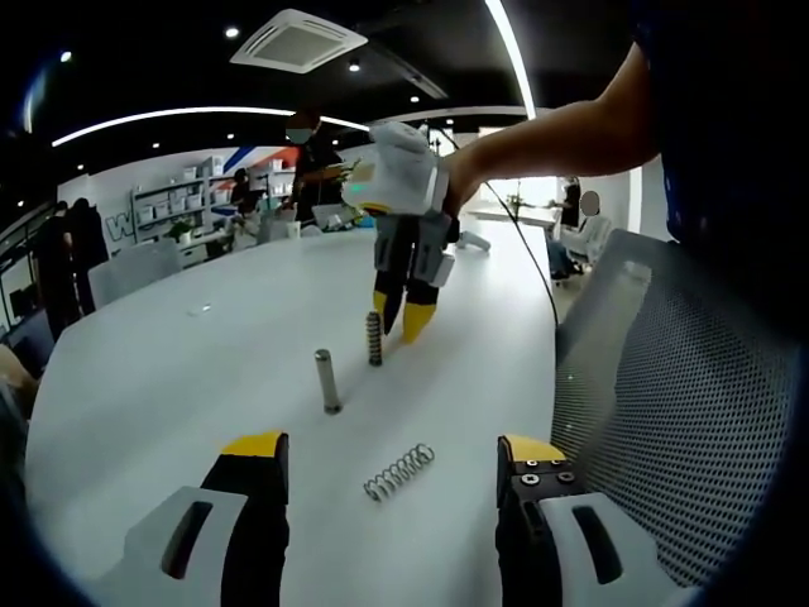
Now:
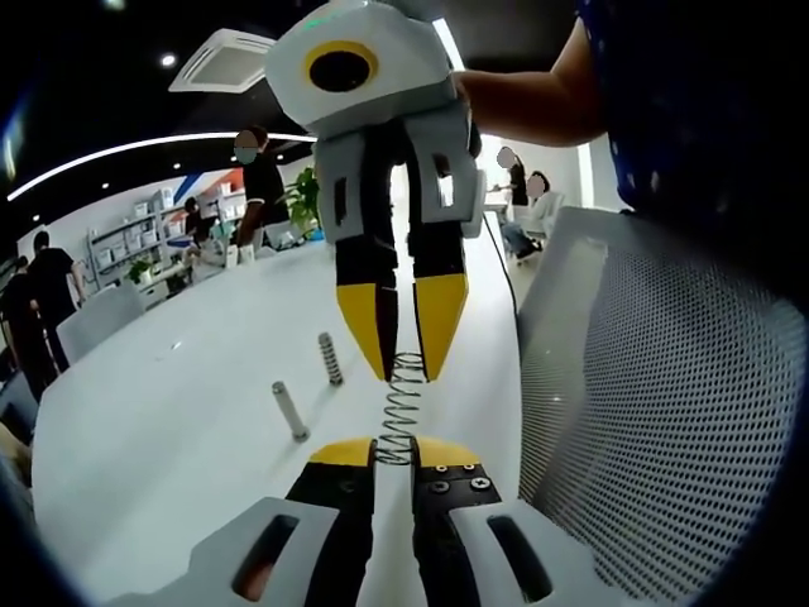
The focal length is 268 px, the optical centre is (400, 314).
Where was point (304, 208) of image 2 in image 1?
hidden
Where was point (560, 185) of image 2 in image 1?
[608, 209]
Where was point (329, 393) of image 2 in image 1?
[366, 372]
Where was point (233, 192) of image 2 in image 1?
[284, 170]
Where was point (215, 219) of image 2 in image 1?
[263, 193]
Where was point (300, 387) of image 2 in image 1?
[337, 362]
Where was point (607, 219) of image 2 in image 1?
[653, 248]
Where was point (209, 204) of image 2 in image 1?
[258, 177]
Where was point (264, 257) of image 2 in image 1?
[310, 235]
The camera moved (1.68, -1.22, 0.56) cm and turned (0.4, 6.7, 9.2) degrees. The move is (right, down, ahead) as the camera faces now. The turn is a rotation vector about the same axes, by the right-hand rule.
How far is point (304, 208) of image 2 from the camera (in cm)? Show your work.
Match in image 1: hidden, so can't triangulate
Estimated depth ≈ 80.4 cm
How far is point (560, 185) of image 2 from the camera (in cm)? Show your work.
Match in image 1: (608, 209)
Lens distortion: too large to triangulate
Estimated depth ≈ 338.0 cm
